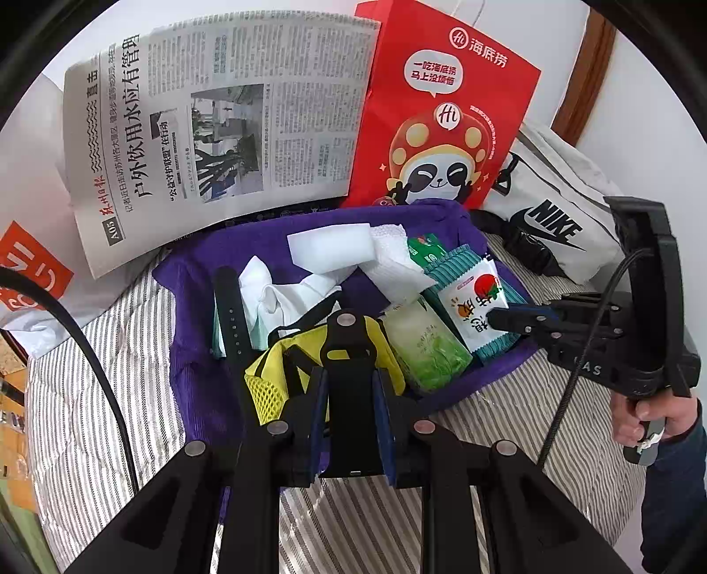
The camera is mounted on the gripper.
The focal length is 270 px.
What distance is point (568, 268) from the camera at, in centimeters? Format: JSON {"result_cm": 34.7}
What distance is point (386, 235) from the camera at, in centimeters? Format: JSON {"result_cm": 26.2}
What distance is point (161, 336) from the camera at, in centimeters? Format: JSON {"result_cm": 20.1}
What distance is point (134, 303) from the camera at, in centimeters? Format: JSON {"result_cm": 21.1}
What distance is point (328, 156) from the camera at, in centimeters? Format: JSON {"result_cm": 23.3}
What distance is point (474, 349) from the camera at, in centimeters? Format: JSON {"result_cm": 22.1}
